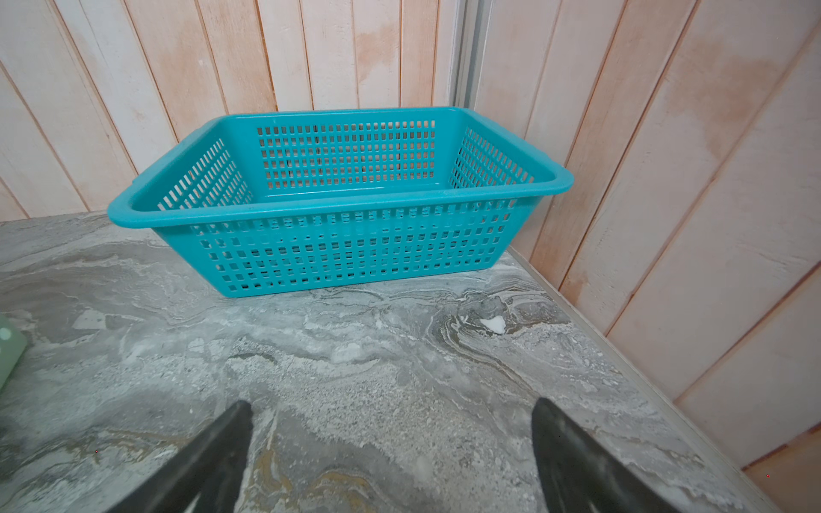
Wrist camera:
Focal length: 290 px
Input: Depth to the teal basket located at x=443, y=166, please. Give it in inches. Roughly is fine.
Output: Approximately 17 in.
